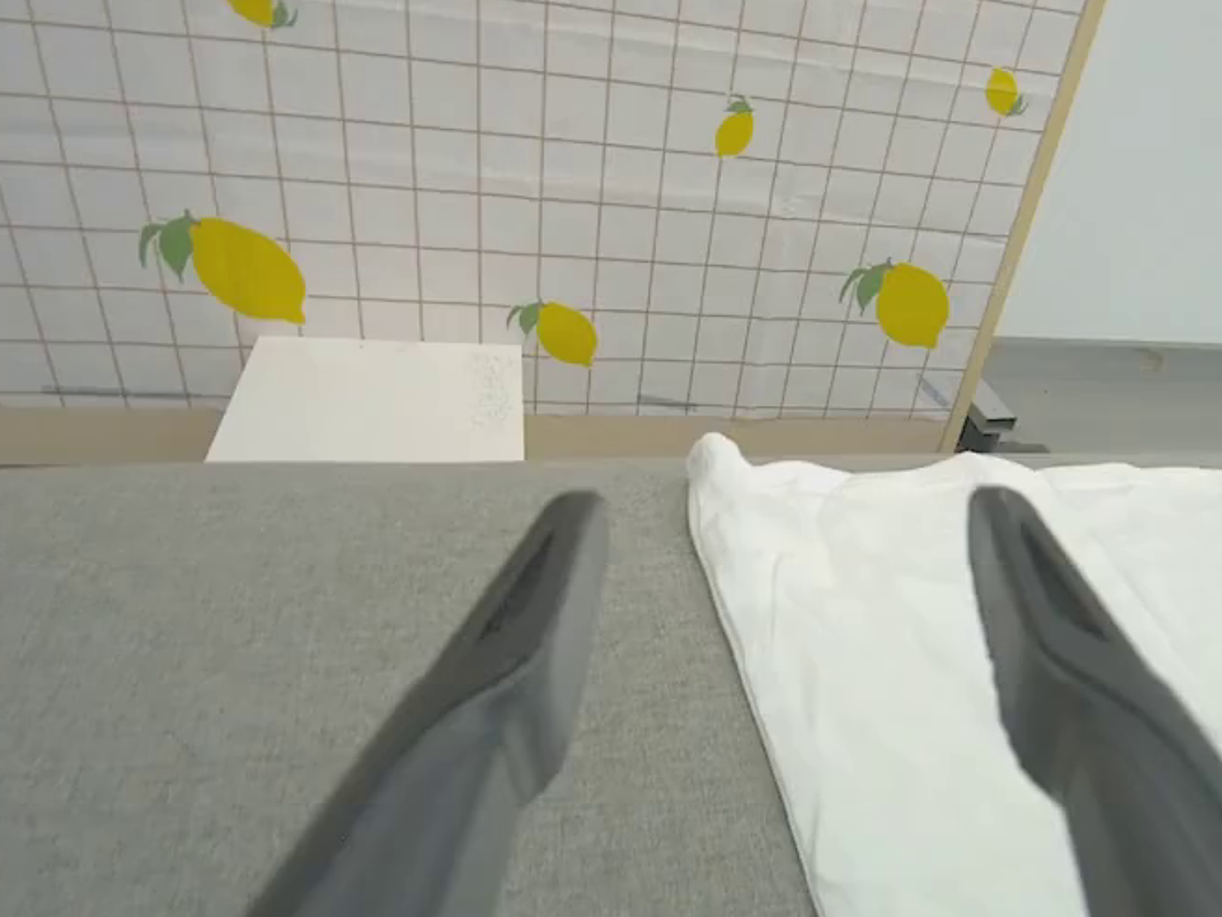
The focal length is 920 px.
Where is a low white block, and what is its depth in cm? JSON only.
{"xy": [369, 401], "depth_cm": 74.0}
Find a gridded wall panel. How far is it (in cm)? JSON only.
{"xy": [304, 97], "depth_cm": 68.4}
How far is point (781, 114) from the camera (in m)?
0.772
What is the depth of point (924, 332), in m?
0.932
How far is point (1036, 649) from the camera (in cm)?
10.5
